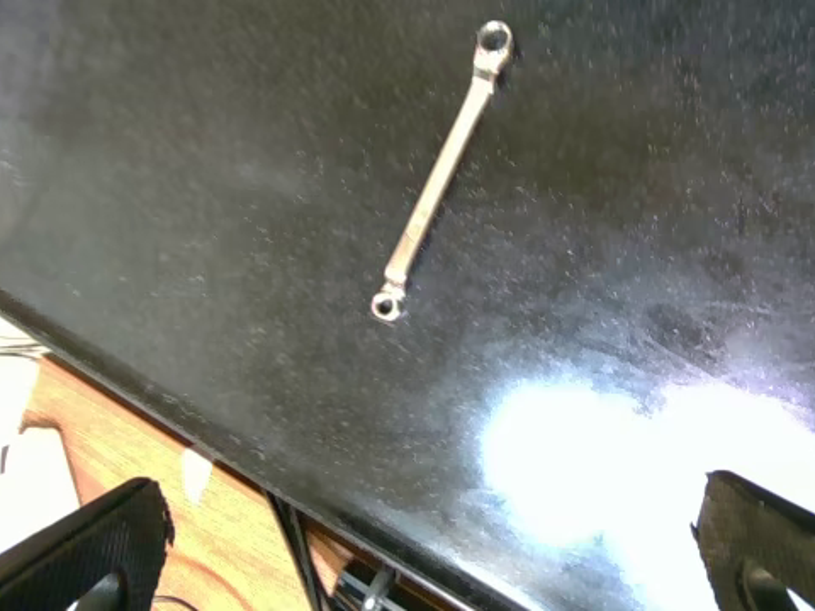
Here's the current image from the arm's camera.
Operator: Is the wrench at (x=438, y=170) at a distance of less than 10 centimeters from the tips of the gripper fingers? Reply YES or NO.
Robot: NO.
